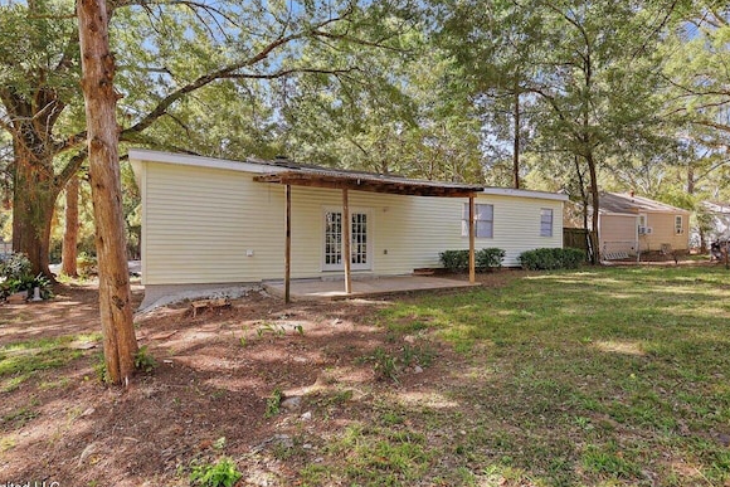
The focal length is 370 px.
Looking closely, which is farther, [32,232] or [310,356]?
[32,232]

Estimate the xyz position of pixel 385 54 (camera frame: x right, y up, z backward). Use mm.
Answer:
(583, 5436, -10651)

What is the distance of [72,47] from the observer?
729 centimetres

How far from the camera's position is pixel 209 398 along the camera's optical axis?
134 inches

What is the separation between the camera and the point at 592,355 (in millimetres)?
4403

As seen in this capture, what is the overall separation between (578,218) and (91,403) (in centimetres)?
2652

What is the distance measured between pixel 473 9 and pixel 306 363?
6.56m

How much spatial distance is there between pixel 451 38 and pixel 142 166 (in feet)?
22.1

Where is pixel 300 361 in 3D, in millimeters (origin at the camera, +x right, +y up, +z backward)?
(-766, -1389, -4305)

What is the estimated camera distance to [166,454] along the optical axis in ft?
8.55

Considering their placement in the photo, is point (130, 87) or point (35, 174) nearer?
point (35, 174)

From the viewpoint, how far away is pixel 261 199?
353 inches

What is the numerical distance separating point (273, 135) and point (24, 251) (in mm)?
8334

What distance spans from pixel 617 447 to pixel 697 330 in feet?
13.1

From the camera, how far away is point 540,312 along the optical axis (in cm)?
661

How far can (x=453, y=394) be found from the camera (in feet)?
11.4

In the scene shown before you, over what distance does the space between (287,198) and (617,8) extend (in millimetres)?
8131

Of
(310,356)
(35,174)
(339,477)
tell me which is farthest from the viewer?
(35,174)

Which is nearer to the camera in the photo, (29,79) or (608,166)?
(29,79)

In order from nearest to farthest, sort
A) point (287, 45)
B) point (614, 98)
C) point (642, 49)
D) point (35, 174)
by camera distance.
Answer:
point (642, 49), point (35, 174), point (287, 45), point (614, 98)

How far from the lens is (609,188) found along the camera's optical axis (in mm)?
36083

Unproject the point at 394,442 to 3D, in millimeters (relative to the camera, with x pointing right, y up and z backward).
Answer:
(214, -1467, -2727)

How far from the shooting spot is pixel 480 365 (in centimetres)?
418
